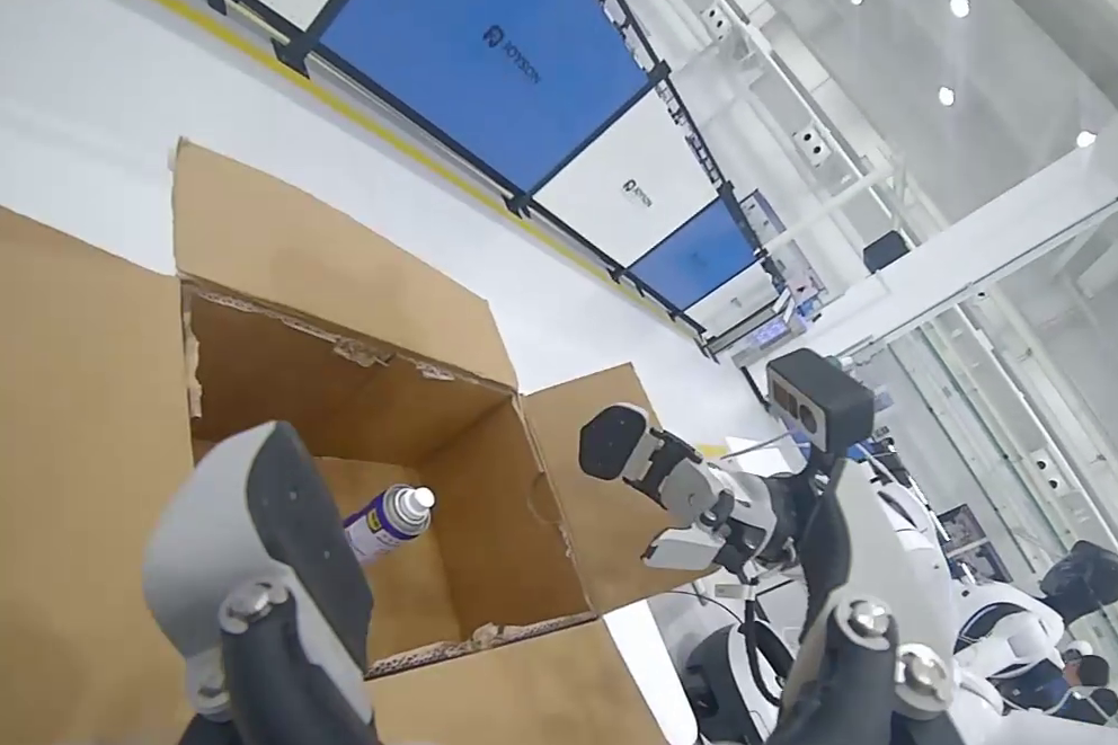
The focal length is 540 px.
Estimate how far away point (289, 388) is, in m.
0.404
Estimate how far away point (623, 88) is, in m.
2.712
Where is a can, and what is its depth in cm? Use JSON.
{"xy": [388, 521], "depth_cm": 41.8}
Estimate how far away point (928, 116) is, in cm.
525.7
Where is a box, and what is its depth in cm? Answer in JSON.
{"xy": [343, 373], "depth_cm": 41.2}
